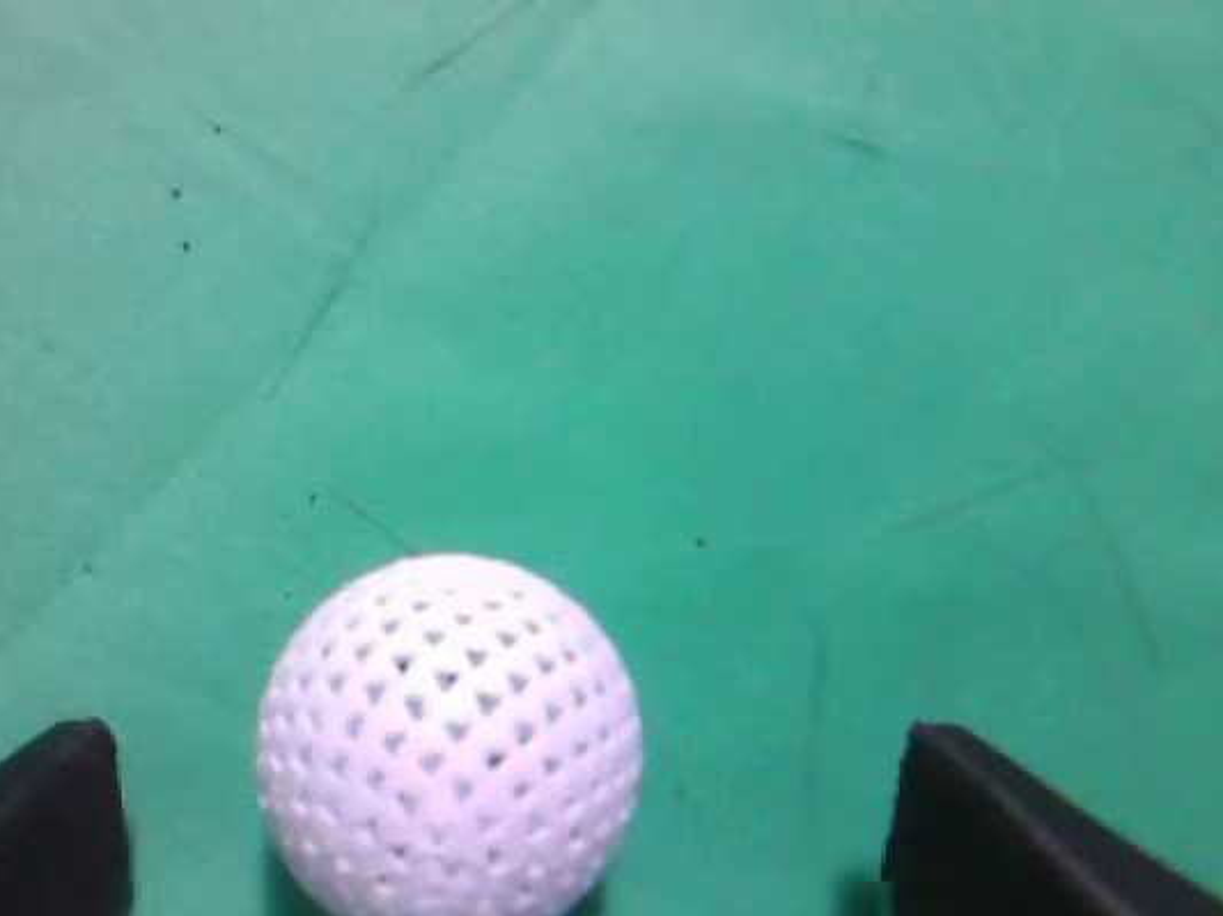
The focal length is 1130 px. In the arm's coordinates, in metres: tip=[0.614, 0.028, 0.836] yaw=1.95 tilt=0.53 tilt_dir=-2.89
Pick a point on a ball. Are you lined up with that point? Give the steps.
Ball: at (453, 749)
Going straight down, the gripper lands at: (517, 811)
Gap right in the picture ≈ -0.007 m
Gap up in the picture ≈ 0.007 m
Picture right, in the arm's axes = (cos(yaw), sin(yaw)) = (cos(1.95), sin(1.95)) = (-0.370, 0.929)
Picture up, in the arm's axes = (-sin(yaw), cos(yaw)) = (-0.929, -0.370)
Move = gap right · picture right + gap up · picture up = -0.007 · (-0.370, 0.929) + 0.007 · (-0.929, -0.370) = (-0.004, -0.009) m
Goal = tip + move = (0.614, 0.028) + (-0.004, -0.009) = (0.610, 0.019) m
Length of the move = √((-0.004)² + (-0.009)²) = 0.010 m
Lined up (within 0.02 m)? 0.010 < 0.02, so yes
